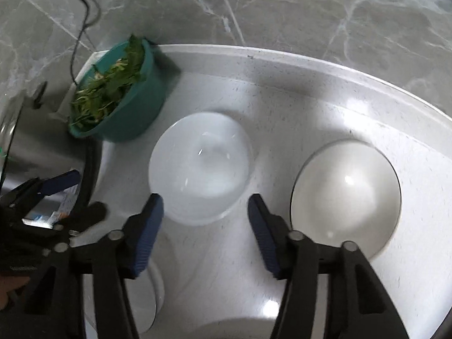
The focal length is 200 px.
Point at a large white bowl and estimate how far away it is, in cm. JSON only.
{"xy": [200, 162], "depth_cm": 26.5}
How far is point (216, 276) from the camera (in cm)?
20.4
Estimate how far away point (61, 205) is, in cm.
27.6
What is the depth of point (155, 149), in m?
0.227
